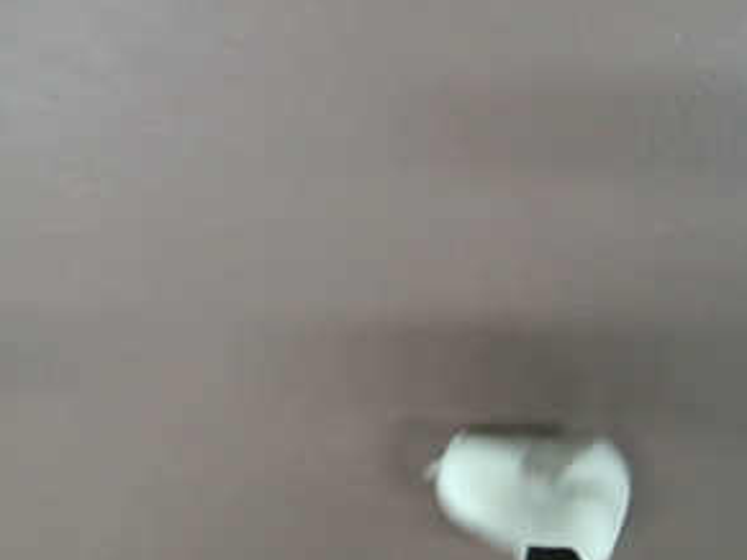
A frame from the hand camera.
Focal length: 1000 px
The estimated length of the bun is 7 centimetres.
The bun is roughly 4 centimetres across.
